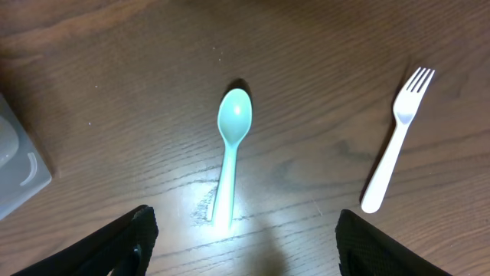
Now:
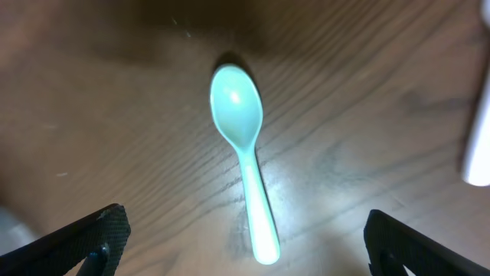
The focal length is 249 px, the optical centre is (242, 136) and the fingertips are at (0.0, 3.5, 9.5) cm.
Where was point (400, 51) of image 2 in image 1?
[343, 114]
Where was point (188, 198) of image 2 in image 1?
[178, 169]
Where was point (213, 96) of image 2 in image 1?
[223, 104]
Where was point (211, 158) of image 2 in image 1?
[205, 145]
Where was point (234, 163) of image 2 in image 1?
[219, 153]
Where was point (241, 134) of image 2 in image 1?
[232, 135]
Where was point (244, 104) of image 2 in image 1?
[241, 116]
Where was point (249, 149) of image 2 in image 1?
[234, 146]
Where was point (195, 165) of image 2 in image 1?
[192, 147]
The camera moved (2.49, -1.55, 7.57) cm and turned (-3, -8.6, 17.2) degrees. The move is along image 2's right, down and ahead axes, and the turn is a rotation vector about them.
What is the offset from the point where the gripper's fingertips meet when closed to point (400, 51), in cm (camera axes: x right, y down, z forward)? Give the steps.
Same point in image 1: (343, 114)
Lens distortion: small
Corrected for the turn = (343, 114) rotated by (3, 8.6, -17.2) degrees = (376, 62)
Disparity in x = 376 − 400 = -24 px
Pixels from centre = 376 − 242 = 134 px
Depth = (focal length × move right − pixels from centre × move ahead) ÷ disparity = (249 × 2.49 − 134 × 7.57) ÷ (-24) = (620.01 − 1014.38) ÷ (-24) = -394.37 ÷ (-24) = 16.4 cm
Right of the camera = (x − centre x) × depth ÷ focal length = (400 − 242) × 16.4 ÷ 249 = 10.4 cm
Down from the camera = (y − centre y) × depth ÷ focal length = (51 − 136) × 16.4 ÷ 249 = -5.6 cm
Offset = (right, down, depth) − fingertips = (10.4, -5.6, 16.4) − (0.0, 3.5, 9.5) = (10.4, -9.1, 6.9) cm
Would the fingertips close on that exact spot? no
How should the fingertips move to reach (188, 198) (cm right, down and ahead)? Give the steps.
Same point in image 1: (178, 169)
Lens distortion: small
Corrected for the turn = (178, 169) rotated by (3, 8.6, -17.2) degrees = (227, 167)
Disparity in x = 227 − 188 = 39 px
Pixels from centre = 227 − 242 = -15 px
Depth = (focal length × move right − pixels from centre × move ahead) ÷ disparity = (249 × 2.49 − (-15) × 7.57) ÷ 39 = (620.01 − (-113.55)) ÷ 39 = 733.56 ÷ 39 = 18.8 cm
Right of the camera = (x − centre x) × depth ÷ focal length = (188 − 242) × 18.8 ÷ 249 = -4.1 cm
Down from the camera = (y − centre y) × depth ÷ focal length = (198 − 136) × 18.8 ÷ 249 = 4.7 cm
Offset = (right, down, depth) − fingertips = (-4.1, 4.7, 18.8) − (0.0, 3.5, 9.5) = (-4.1, 1.2, 9.3) cm
Would the fingertips close on that exact spot? no
